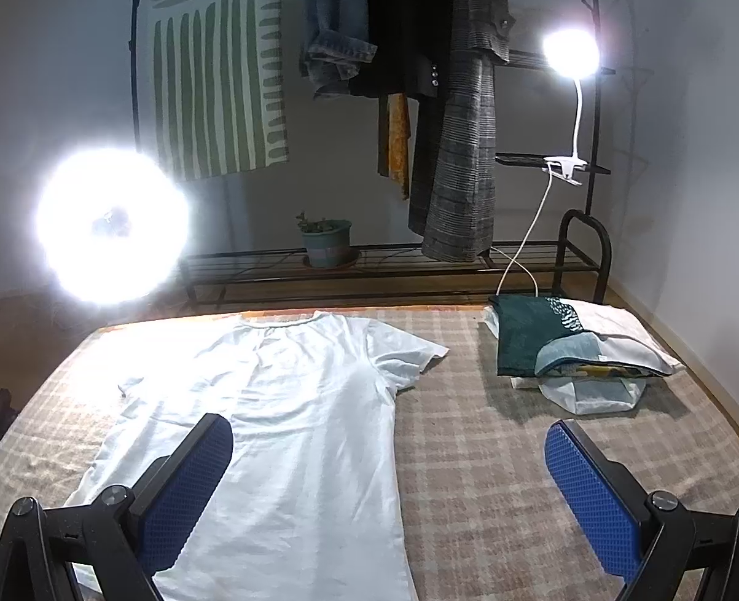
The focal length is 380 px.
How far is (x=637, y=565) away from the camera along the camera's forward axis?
49mm

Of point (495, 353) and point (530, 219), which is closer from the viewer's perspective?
point (495, 353)

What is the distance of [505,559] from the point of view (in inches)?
10.25

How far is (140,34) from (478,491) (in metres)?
1.293

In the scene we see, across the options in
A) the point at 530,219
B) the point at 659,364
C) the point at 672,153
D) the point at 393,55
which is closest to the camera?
the point at 659,364

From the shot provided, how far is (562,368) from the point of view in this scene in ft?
1.434

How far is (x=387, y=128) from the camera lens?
94.0 centimetres

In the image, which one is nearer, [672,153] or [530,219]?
[672,153]

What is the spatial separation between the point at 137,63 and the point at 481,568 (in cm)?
131.0

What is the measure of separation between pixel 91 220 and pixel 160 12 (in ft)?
2.203

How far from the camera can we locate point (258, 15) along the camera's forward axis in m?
0.754

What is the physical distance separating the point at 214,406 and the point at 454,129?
686 millimetres

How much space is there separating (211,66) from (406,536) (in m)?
1.085

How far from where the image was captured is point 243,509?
0.320 metres

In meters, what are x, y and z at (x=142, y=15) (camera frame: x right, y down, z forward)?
(-0.666, -0.815, 0.709)

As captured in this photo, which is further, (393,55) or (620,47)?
(620,47)

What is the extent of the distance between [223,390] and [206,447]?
1.420 ft

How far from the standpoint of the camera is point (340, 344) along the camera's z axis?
573 mm

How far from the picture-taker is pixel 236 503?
12.86 inches

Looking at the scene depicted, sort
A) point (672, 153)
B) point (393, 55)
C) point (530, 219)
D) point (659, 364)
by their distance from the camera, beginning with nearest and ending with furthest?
point (659, 364) < point (393, 55) < point (672, 153) < point (530, 219)

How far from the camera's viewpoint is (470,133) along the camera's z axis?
2.357 feet

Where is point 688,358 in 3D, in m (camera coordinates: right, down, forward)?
(1.004, 0.186, 0.875)

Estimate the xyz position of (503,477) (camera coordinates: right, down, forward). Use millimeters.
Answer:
(137, 184, 345)
